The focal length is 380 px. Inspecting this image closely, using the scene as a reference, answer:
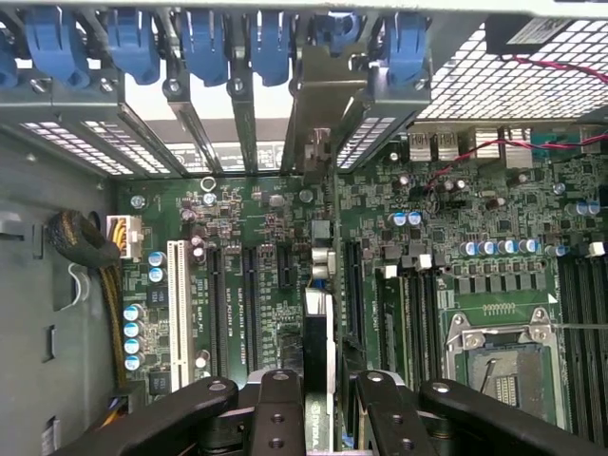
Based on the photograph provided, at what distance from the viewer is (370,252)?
0.23 metres

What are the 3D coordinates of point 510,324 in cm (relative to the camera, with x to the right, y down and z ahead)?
(13.3, 5.9, 23.7)

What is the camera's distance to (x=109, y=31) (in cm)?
10.2

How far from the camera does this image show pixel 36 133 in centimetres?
13.7

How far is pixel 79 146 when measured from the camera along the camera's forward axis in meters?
0.16

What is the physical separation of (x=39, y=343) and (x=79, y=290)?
1.02 inches

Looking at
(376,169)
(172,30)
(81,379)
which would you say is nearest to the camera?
(172,30)

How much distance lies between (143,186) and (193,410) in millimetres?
166

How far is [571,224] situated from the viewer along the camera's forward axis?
247 mm

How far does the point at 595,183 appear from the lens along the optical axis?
0.828ft

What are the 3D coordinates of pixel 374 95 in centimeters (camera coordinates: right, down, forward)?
(2.4, -4.6, 12.5)

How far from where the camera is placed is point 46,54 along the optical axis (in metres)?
0.10

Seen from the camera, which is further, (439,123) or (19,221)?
(439,123)

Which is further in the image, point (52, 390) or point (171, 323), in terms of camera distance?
point (171, 323)

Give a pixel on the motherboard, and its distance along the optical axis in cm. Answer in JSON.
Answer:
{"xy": [248, 286], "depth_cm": 22.3}

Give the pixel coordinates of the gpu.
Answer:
(320, 324)

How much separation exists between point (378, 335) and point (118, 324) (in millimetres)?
152

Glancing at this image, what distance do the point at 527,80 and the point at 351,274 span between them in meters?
0.13

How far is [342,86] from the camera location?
0.12m
